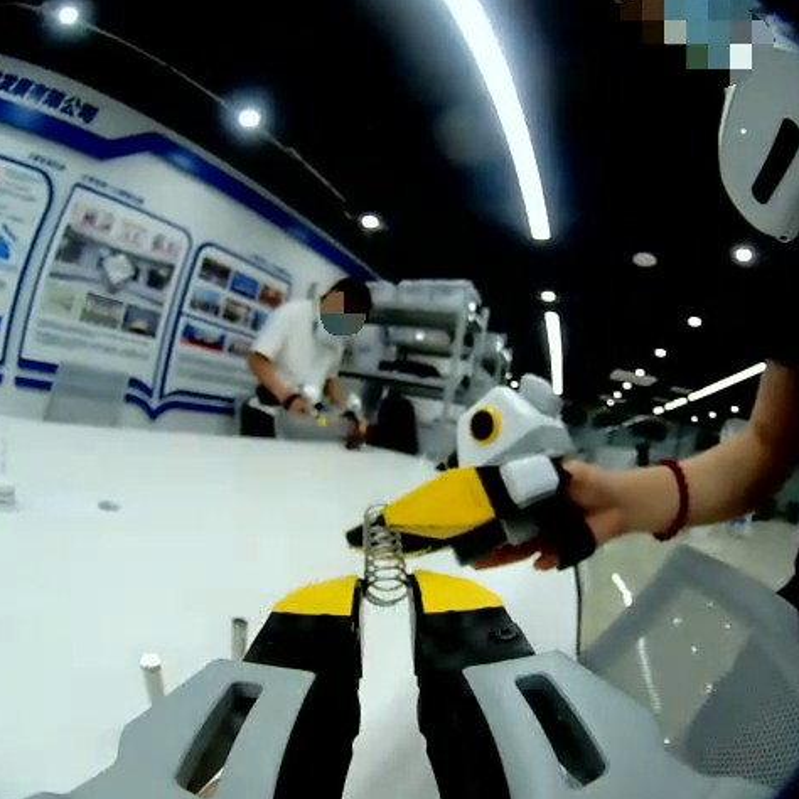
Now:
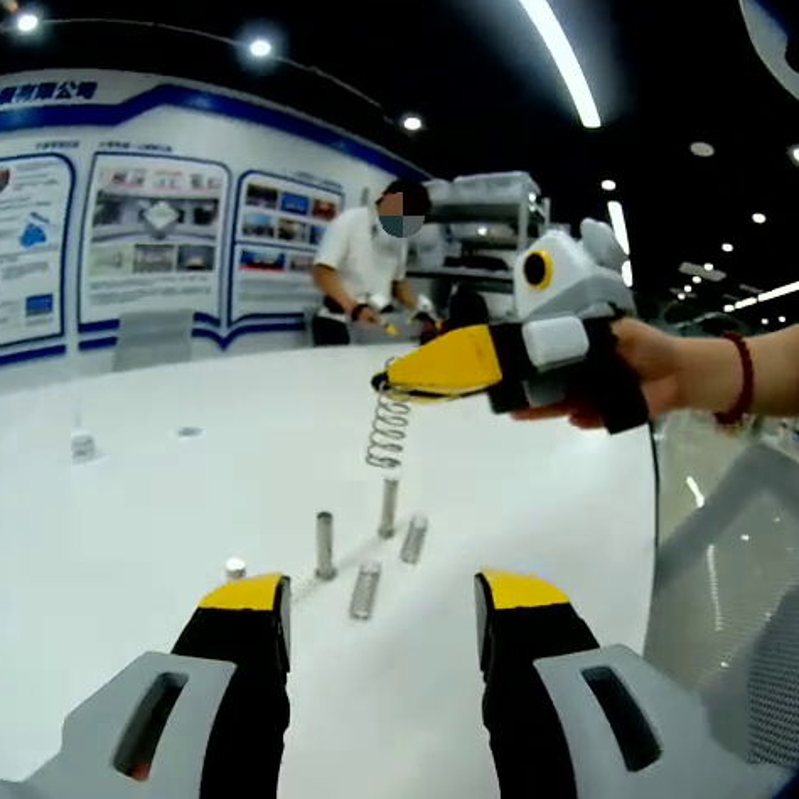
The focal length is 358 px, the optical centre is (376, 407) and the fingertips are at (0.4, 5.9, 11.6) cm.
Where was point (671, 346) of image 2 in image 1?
[614, 481]
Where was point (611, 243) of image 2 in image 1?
[550, 396]
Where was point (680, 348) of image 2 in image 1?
[622, 482]
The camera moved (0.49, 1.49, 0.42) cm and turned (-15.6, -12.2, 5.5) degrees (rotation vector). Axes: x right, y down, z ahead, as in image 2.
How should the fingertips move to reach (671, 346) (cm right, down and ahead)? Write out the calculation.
In image 1: (614, 481)
Lens distortion: too large to triangulate
Estimated depth ≈ 17.5 cm
Right of the camera ≈ 19.7 cm
Down from the camera ≈ -4.1 cm
Offset = (right, down, depth) − fingertips = (19.7, -4.1, 17.5) − (0.4, 5.9, 11.6) = (19.3, -10.0, 5.9) cm
Is that point where the fingertips would close? no
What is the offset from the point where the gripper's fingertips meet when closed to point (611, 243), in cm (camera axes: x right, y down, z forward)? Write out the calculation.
In image 1: (550, 396)
Lens distortion: too large to triangulate
Estimated depth ≈ 18.0 cm
Right of the camera ≈ 15.5 cm
Down from the camera ≈ -10.8 cm
Offset = (right, down, depth) − fingertips = (15.5, -10.8, 18.0) − (0.4, 5.9, 11.6) = (15.1, -16.7, 6.4) cm
Is that point where the fingertips would close? no
